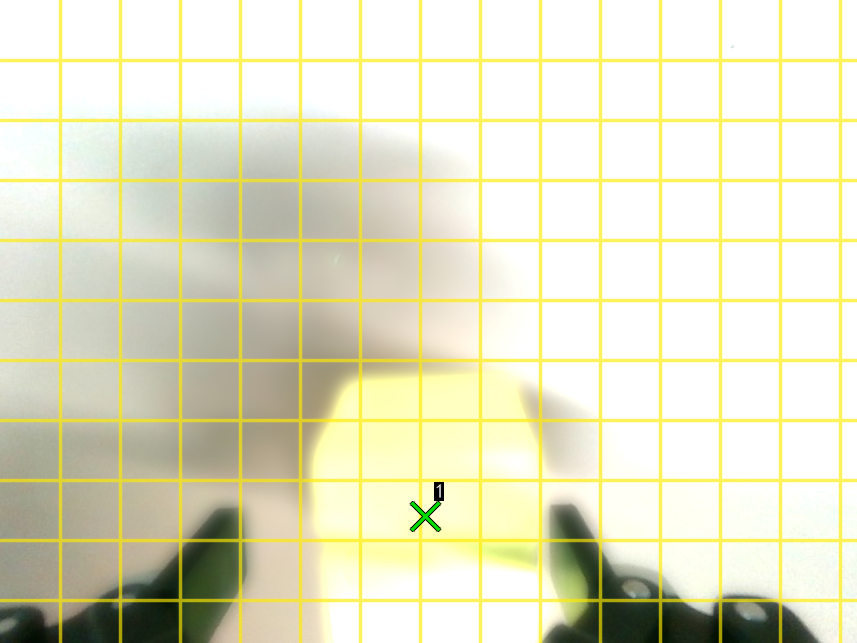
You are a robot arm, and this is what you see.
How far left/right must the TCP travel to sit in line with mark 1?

Roughly 0.9 cm to the right for mark 1.

